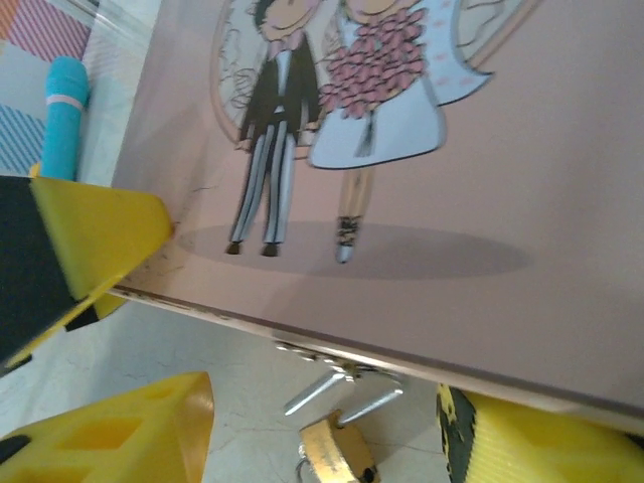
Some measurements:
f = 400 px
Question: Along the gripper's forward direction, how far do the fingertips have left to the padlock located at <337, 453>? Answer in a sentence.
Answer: The approach depth from the fingertips to the padlock located at <337, 453> is about 3.0 centimeters.

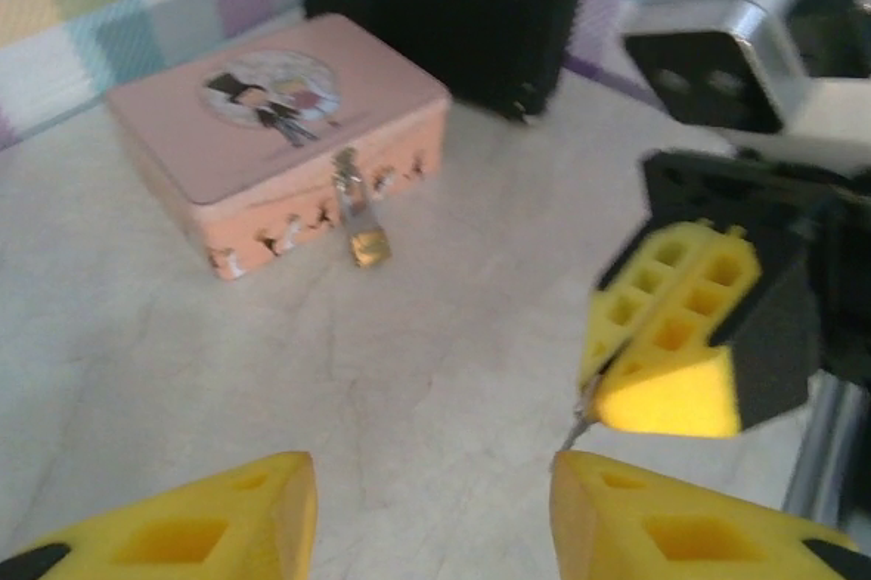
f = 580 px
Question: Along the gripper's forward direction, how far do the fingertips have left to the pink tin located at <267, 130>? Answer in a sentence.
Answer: The approach depth from the fingertips to the pink tin located at <267, 130> is about 39.2 centimeters.

